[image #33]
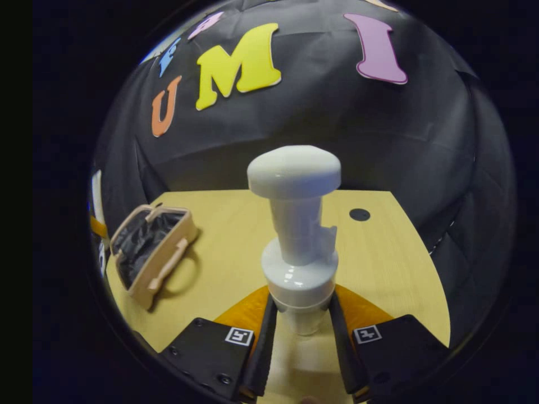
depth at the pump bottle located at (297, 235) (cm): 7.6
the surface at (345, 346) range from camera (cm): 5.3
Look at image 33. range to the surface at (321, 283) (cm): 8.1
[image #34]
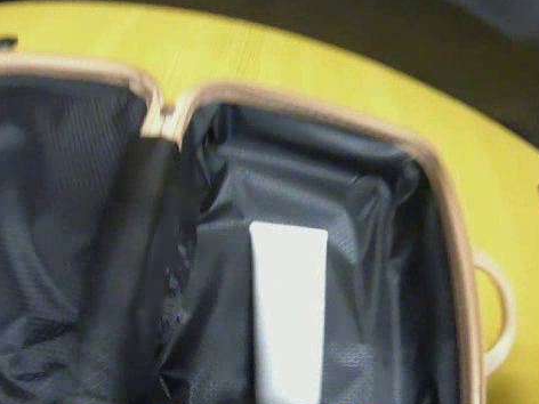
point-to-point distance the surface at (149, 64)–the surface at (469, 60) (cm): 41.7
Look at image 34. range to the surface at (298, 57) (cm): 41.4
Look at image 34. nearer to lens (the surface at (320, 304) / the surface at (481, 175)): surface at (320, 304)
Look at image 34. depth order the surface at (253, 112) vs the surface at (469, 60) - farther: surface at (469, 60)
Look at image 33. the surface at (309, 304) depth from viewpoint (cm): 9.0
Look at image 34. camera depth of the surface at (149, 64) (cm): 33.0
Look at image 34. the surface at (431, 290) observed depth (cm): 23.8
